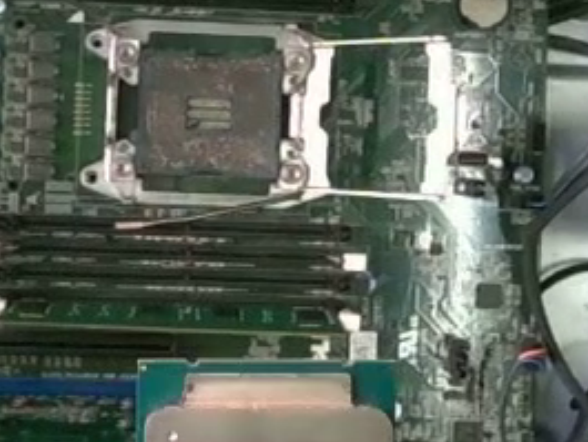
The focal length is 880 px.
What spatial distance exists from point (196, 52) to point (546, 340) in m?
0.19

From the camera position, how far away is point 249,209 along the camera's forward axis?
367mm

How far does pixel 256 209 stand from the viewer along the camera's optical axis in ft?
1.20

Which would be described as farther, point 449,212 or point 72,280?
point 449,212

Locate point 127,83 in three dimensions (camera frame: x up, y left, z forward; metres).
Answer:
(0.056, 0.068, 0.354)

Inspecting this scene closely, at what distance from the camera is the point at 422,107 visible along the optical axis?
375mm

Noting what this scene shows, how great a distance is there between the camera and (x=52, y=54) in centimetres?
34.8

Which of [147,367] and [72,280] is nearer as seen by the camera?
[147,367]

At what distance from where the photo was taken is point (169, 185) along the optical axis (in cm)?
36.2

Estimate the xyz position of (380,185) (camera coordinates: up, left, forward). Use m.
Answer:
(0.015, -0.036, 0.375)

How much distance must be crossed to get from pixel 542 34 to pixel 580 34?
30mm

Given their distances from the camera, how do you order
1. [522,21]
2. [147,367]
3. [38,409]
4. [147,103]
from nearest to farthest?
[147,367], [38,409], [147,103], [522,21]

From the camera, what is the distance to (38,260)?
13.94 inches

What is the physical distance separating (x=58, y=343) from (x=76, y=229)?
4.7 centimetres

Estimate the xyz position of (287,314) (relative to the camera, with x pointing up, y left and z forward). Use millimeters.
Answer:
(-38, 3, 371)

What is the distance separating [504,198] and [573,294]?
5.7 centimetres

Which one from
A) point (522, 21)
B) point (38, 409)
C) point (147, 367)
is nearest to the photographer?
point (147, 367)

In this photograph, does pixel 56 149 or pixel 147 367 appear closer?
pixel 147 367

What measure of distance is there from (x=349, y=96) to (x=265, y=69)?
3.8 cm

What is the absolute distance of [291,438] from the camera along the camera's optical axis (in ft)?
0.50

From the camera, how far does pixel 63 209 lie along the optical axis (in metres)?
0.36

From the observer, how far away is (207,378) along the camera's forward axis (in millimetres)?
157

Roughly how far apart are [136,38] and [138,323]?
0.12 meters
